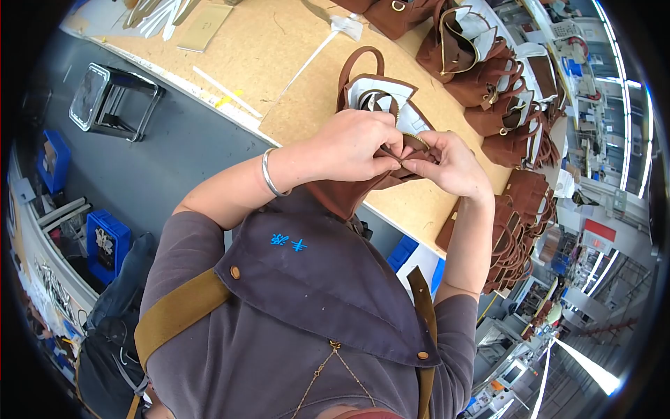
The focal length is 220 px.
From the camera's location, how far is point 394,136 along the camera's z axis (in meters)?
0.23

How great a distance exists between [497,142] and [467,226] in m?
0.57

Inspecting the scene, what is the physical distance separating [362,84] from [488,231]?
0.972 feet

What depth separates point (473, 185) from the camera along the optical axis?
0.695ft

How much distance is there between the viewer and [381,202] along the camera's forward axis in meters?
0.59

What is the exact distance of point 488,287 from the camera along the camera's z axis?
64.5 centimetres

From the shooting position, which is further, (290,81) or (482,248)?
(290,81)

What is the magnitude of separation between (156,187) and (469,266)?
143.6 centimetres

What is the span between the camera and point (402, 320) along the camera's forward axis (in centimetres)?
21.4

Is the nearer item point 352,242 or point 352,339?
point 352,339

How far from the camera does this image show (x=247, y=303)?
0.482 feet

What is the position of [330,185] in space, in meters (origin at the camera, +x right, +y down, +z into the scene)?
(-0.011, -0.033, 0.357)

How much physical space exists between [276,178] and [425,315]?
0.26 m

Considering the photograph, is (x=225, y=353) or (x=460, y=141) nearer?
(x=225, y=353)

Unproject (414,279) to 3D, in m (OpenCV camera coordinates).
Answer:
(0.128, 0.123, 0.329)

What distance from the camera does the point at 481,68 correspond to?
1.375 ft

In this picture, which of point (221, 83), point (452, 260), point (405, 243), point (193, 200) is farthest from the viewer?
point (405, 243)

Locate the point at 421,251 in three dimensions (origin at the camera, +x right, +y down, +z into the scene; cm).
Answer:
(54.8, 30.1, 131.1)

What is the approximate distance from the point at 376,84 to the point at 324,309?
349 millimetres

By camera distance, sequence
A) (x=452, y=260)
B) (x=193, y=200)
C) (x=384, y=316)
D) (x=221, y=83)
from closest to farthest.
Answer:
(x=384, y=316) → (x=193, y=200) → (x=452, y=260) → (x=221, y=83)

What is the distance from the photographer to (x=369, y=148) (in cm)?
21.4

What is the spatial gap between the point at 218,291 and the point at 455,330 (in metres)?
0.28

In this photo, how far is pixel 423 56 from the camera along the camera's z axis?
47.5cm
